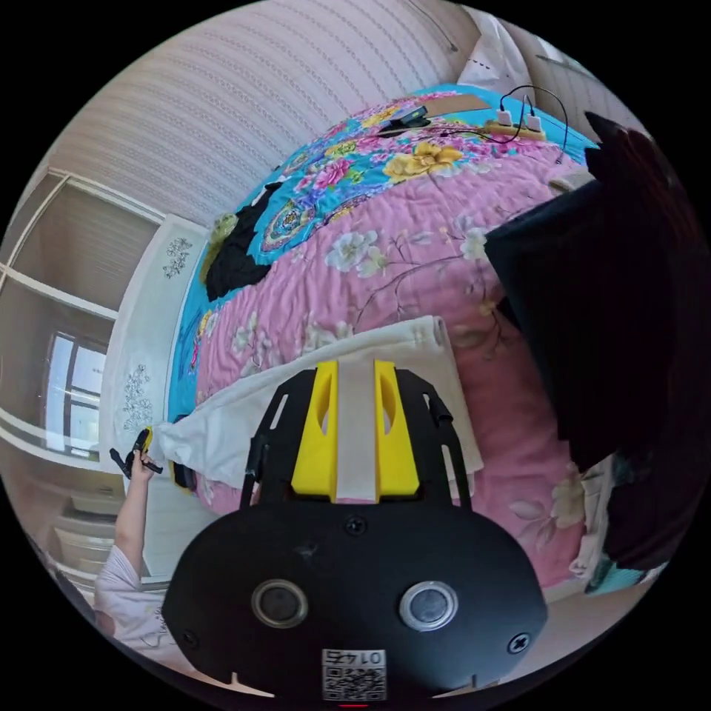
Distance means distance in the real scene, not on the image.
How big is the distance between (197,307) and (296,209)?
2.849 feet

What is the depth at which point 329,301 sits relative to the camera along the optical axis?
42.9cm

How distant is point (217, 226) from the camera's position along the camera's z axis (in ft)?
3.087

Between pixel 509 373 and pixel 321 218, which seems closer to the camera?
pixel 509 373

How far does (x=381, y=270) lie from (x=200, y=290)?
128.8cm

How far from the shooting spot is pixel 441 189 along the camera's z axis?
34.8 centimetres

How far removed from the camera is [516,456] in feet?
0.673

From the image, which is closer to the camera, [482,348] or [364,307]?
[482,348]

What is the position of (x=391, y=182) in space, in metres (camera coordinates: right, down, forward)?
(0.101, -0.480, 0.430)

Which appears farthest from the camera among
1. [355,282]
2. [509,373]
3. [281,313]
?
[281,313]

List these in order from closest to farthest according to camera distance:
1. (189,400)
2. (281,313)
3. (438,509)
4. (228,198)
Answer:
1. (438,509)
2. (281,313)
3. (189,400)
4. (228,198)

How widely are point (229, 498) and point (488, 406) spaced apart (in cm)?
72.3

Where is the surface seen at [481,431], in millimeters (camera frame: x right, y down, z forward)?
(169, 90, 240)

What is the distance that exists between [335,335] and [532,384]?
34.1 centimetres

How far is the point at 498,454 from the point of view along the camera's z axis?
219 mm

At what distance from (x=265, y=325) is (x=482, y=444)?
554 millimetres

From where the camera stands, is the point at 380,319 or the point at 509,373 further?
the point at 380,319

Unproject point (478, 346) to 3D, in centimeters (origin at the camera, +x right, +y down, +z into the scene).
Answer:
(17.7, -2.4, 26.5)

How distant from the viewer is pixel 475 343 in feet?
0.879

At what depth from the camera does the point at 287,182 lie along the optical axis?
79.6 cm

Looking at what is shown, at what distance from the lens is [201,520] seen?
1.076 m

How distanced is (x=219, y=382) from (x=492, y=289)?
788 millimetres

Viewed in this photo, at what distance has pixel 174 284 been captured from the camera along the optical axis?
1.155 metres
